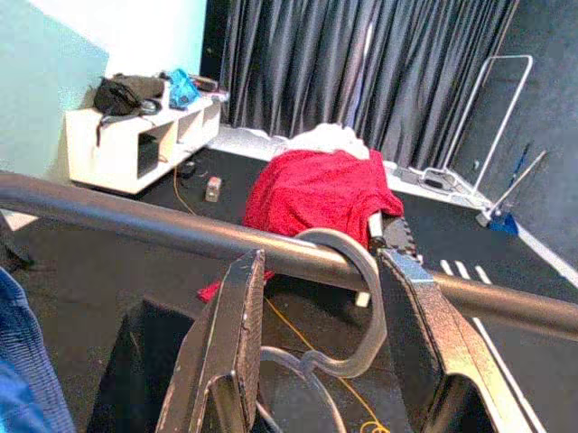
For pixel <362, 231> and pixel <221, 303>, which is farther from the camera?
pixel <362, 231>
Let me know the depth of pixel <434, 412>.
about 2.8 inches
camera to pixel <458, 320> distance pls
about 3.0 inches
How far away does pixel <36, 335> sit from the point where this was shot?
about 9.9 inches
